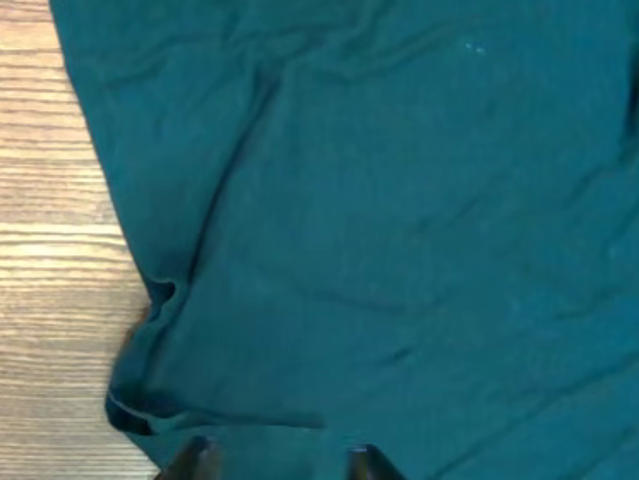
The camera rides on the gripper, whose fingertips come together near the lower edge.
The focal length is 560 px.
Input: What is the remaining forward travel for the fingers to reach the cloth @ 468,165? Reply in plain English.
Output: Moving straight along its axis, the tool tip reaches the level of the cloth @ 468,165 after 284 mm.
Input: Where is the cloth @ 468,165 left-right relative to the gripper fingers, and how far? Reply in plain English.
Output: Lining my fingers up with the cloth @ 468,165 takes a sideways move of 119 mm right.
